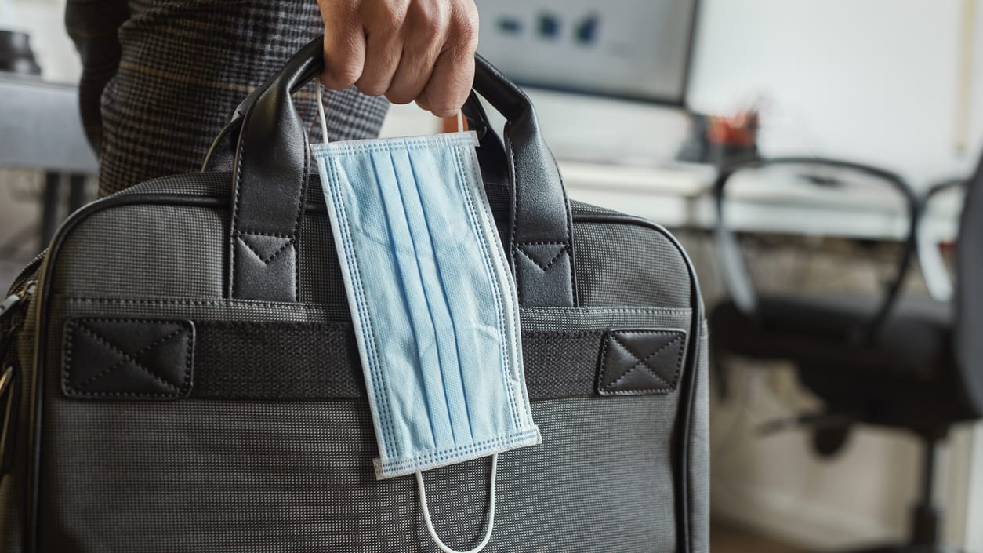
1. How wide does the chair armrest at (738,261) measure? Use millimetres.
That'd be about 270 mm.
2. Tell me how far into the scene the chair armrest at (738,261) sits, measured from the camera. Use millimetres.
It's 1774 mm away.
